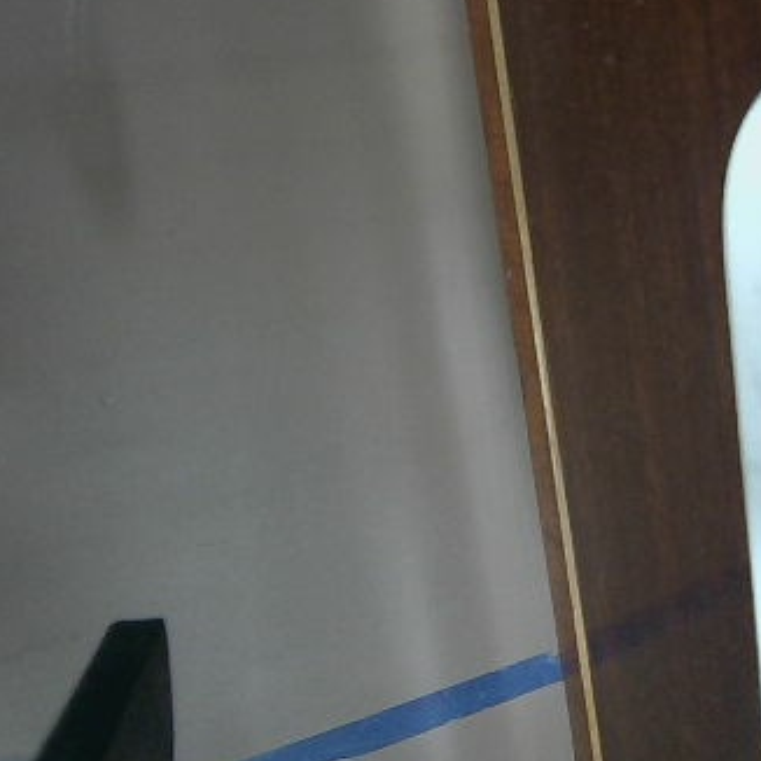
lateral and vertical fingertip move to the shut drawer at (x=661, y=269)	right: 0.034m, up: 0.049m
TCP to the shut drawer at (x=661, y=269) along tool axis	0.047m
